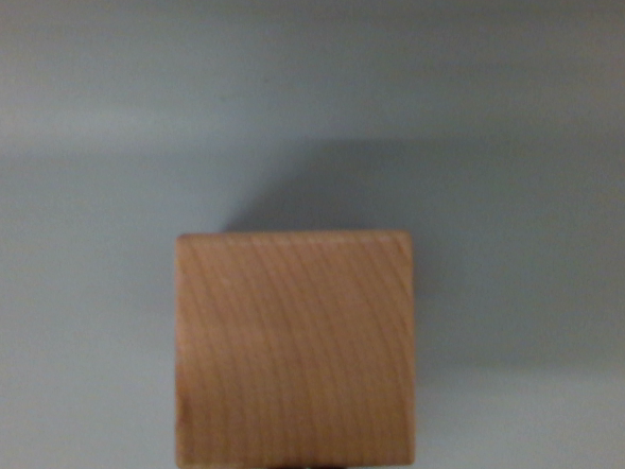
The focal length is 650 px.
The spot at pixel [270, 380] appears at a camera distance of 117 mm.
Between the light wooden cube at pixel [294, 350] and the spot at pixel [107, 173], the object deeper in the scene is the spot at pixel [107, 173].
The depth of the spot at pixel [94, 200] is 160 mm.
Measured from the camera, the spot at pixel [487, 403] sits behind the spot at pixel [413, 325] by 45 mm.
The image puts the spot at pixel [295, 19] at a depth of 161 mm.
From the viewpoint of this photo, the spot at pixel [48, 90] is 160 mm away.
The Euclidean distance from the light wooden cube at pixel [294, 350] to the spot at pixel [295, 19] measures 86 mm.
